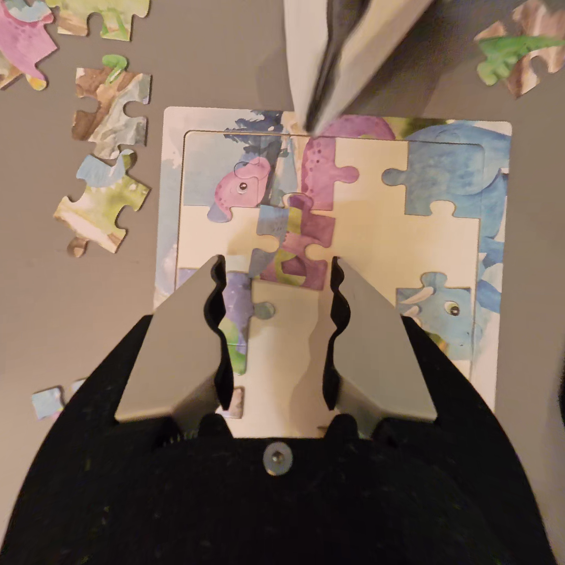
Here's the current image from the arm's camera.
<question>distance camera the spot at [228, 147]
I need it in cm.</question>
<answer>Roughly 16.1 cm from the viewpoint.</answer>
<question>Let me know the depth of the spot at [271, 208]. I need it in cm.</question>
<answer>It's roughly 16.0 cm from the lens.</answer>
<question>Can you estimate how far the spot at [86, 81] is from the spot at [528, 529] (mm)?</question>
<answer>The distance is about 267 mm.</answer>
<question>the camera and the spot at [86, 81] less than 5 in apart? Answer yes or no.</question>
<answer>No</answer>
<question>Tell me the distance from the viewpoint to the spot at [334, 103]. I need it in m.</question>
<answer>Approximately 0.095 m.</answer>
